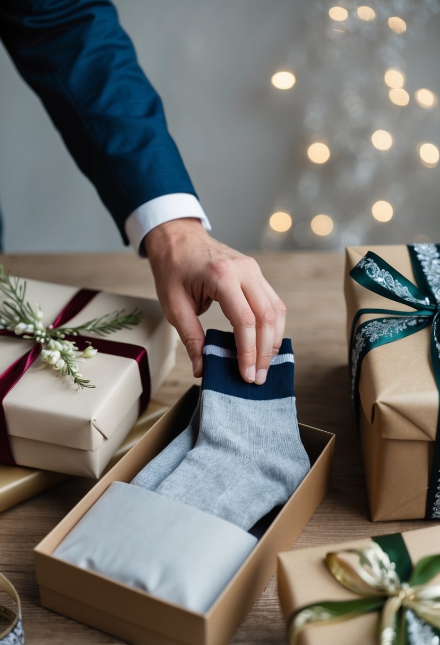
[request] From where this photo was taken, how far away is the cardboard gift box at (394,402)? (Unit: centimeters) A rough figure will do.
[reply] The camera is 75 cm from the cardboard gift box at (394,402).
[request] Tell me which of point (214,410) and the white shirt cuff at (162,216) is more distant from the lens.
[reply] The more distant is the white shirt cuff at (162,216).
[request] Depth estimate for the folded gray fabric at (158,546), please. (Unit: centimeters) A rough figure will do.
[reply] I'd say 69 cm.
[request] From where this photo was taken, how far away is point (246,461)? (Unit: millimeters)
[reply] I'd estimate 775 mm.
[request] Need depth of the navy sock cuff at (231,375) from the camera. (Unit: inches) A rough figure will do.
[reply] Estimated at 33 in.
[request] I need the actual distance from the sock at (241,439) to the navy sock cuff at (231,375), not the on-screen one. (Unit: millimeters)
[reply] Close to 72 mm.
